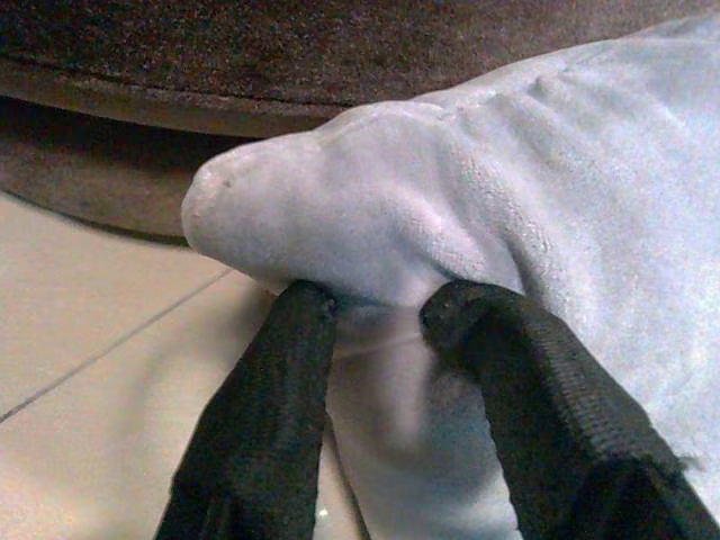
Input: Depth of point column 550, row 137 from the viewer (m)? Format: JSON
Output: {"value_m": 0.106}
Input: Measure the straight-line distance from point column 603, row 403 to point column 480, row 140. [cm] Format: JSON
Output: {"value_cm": 6.5}
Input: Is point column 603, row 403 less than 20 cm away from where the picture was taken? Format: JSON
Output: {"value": true}
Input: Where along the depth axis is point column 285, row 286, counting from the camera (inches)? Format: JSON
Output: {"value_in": 3.9}
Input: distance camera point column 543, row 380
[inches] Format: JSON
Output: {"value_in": 2.6}
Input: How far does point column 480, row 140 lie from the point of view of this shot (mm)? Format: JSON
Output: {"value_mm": 105}
